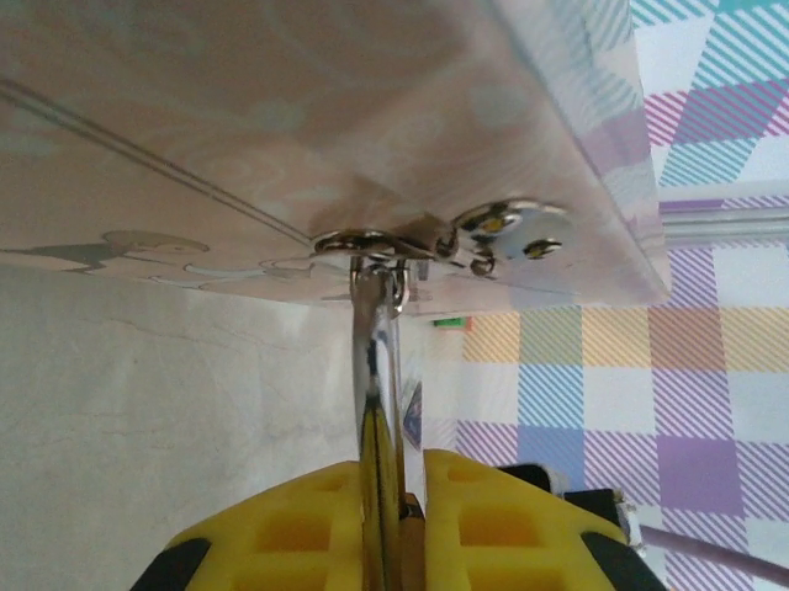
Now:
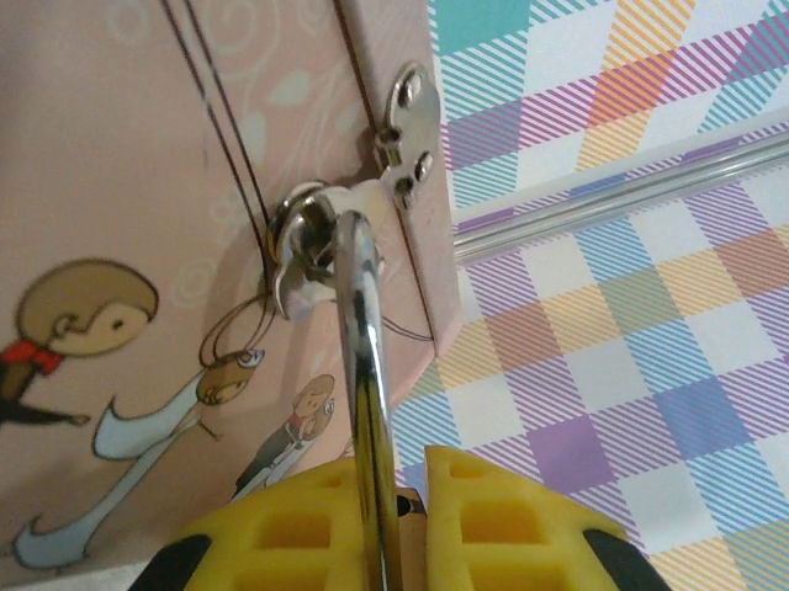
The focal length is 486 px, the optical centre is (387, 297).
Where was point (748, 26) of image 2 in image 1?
out of view
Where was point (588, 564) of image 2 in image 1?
on the gripper
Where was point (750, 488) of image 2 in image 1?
out of view
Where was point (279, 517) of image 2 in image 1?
on the gripper
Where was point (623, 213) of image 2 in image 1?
out of view
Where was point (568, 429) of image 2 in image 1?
[706, 447]
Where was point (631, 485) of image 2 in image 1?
[762, 529]
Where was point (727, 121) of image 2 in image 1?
out of view
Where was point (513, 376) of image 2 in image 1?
[661, 375]
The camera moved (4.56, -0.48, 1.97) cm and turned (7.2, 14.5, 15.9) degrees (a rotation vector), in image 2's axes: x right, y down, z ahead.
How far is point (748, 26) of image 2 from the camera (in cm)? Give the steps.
Same point in image 1: out of view, so can't triangulate
Depth ≈ 52.4 cm
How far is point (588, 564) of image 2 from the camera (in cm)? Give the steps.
Same point in image 1: it moves with the camera, so can't triangulate
Depth ≈ 5.6 cm
